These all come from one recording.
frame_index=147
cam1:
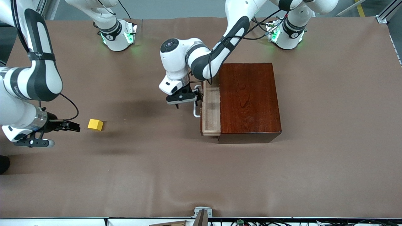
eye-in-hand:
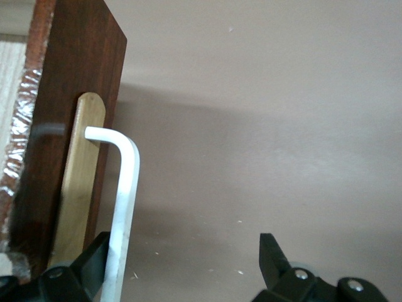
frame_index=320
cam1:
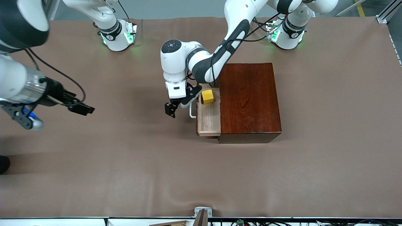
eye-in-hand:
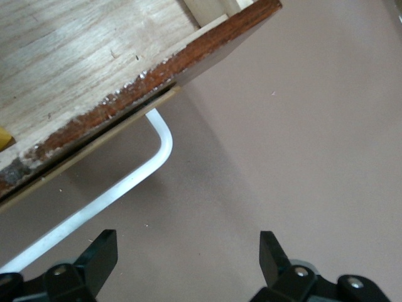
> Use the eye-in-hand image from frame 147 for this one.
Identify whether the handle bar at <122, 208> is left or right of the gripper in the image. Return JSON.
{"estimate": "left"}
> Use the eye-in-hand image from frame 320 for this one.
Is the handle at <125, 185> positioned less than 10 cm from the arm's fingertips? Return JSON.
{"estimate": true}
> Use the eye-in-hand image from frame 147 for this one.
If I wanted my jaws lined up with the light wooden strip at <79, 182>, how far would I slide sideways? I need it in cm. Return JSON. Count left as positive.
{"left_cm": 6.7}
